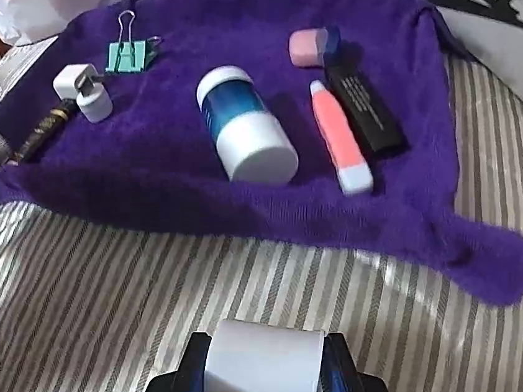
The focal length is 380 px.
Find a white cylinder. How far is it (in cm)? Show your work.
Location: (260, 369)
Edge pixels: (205, 363), (319, 378)
Apparent size = √((319 − 205)² + (378 − 363)²) = 115 px
Actual size ≈ 3.1 cm
Depth = focal length × actual size ÷ apparent size = 380 × 3.1 ÷ 115 = 10.2 cm
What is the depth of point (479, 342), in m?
0.153
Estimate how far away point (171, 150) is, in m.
0.231
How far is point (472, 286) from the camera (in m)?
0.159
